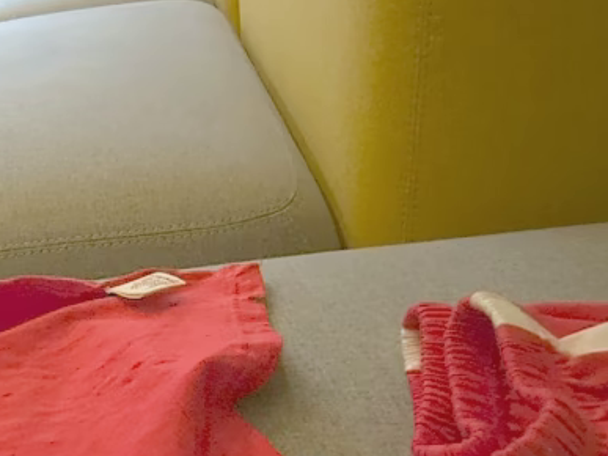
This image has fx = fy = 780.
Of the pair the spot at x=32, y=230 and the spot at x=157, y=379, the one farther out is the spot at x=32, y=230.
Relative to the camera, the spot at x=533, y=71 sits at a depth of 55 centimeters.
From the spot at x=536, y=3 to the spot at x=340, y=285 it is 24 centimeters.
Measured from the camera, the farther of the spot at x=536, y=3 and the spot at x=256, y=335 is the spot at x=536, y=3.
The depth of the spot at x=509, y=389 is 24 centimeters.
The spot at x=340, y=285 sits 39 centimeters from the camera.
